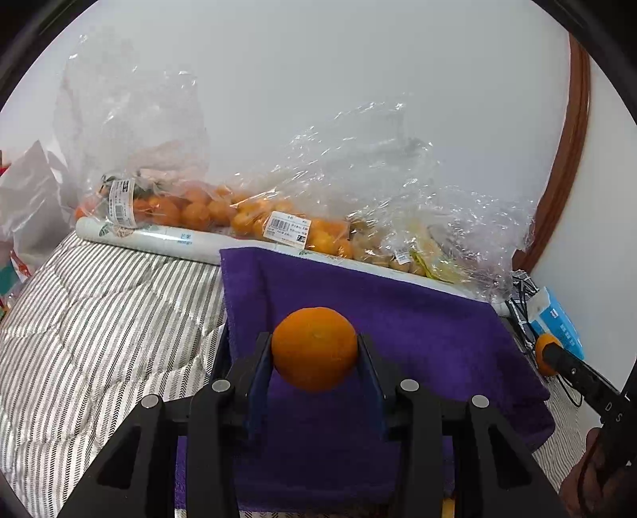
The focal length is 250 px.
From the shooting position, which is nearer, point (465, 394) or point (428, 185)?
point (465, 394)

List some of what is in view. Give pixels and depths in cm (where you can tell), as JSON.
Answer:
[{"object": "striped bedcover", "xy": [99, 318]}, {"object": "purple towel", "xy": [417, 331], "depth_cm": 24.9}, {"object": "white roll", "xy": [159, 239], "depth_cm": 22.4}]

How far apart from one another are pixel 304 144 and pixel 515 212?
333 mm

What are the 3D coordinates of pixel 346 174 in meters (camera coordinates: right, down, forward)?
(0.044, -0.140, 0.313)

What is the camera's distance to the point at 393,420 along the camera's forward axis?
0.217 feet

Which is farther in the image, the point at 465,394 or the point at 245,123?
the point at 245,123

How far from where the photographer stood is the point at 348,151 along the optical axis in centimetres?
29.4

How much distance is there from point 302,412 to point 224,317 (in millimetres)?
105

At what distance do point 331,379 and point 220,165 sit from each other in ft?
1.111

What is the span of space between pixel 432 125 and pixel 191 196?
0.393 meters

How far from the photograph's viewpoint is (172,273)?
0.224m

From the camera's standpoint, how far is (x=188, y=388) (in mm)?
143

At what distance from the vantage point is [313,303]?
234 mm

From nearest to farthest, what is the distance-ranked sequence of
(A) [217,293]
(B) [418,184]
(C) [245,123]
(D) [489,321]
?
(A) [217,293] → (D) [489,321] → (C) [245,123] → (B) [418,184]

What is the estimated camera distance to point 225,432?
0.200ft

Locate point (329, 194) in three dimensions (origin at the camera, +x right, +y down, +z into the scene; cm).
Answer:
(2.0, -11.0, 31.6)

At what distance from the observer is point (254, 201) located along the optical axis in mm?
311

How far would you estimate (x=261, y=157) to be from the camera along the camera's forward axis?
304mm
